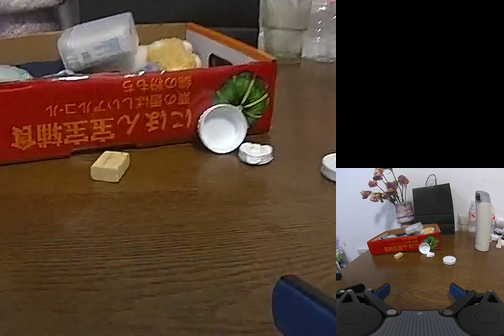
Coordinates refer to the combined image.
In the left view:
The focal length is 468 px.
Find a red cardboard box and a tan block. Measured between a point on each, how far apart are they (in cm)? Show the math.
Red cardboard box: pixel (71, 128), depth ≈ 37.6 cm
Tan block: pixel (110, 166), depth ≈ 35.0 cm
Gap in the image plane ≈ 4.4 cm
Depth gap = 37.6 - 35.0 = 2.6 cm
Straight-line distance = sqrt(gap in the image plane^2 + depth gap^2) = sqrt(4.4^2 + 2.6^2) = 5.1 cm
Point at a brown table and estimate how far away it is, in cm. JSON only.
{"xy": [133, 234], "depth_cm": 28.8}
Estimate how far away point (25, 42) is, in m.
0.552
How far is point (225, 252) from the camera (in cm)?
26.7
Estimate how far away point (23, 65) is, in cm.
53.7
